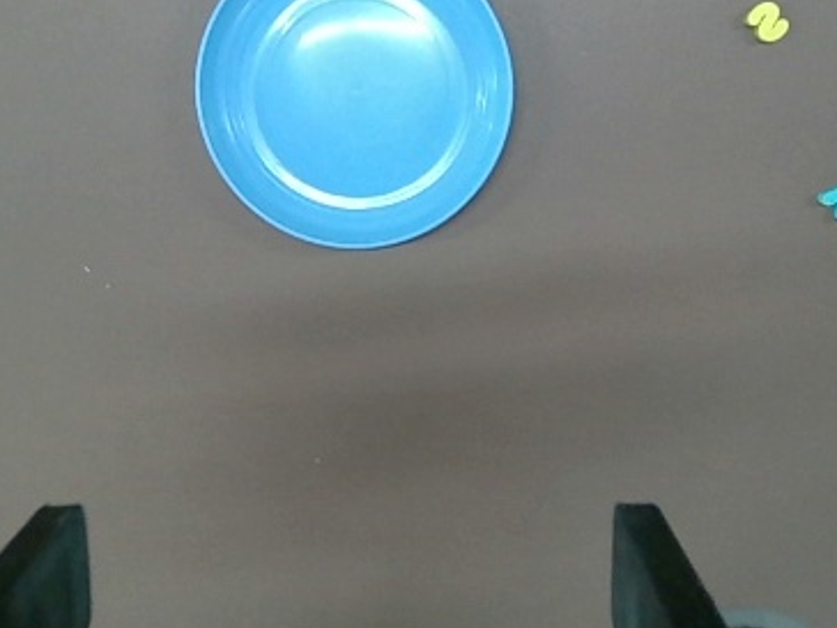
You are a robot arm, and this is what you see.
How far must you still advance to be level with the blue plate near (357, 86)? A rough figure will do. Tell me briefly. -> 414mm in the pointing direction.
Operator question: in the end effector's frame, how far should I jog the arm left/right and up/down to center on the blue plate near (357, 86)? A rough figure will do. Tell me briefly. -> Shift 24mm to the left and 91mm up.
